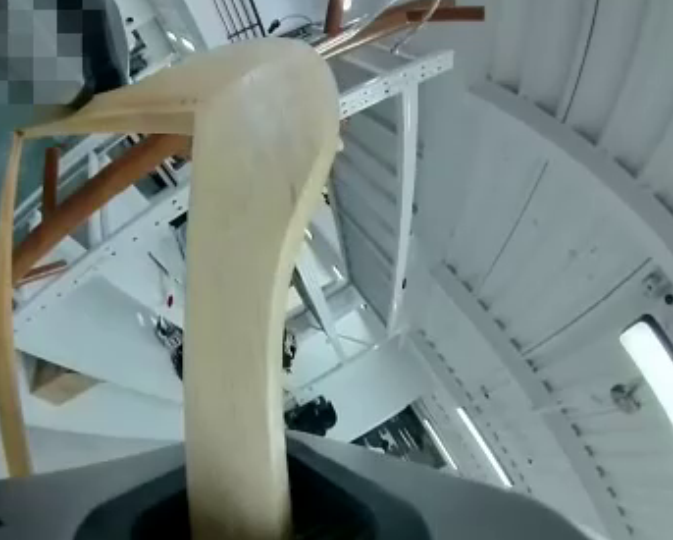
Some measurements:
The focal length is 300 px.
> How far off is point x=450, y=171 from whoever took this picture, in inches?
89.5
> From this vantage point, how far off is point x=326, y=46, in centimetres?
28.6
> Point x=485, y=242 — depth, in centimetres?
238.0
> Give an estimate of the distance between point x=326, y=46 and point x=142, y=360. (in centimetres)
132.4
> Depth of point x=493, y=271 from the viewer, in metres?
2.475
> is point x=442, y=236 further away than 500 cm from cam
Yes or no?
no
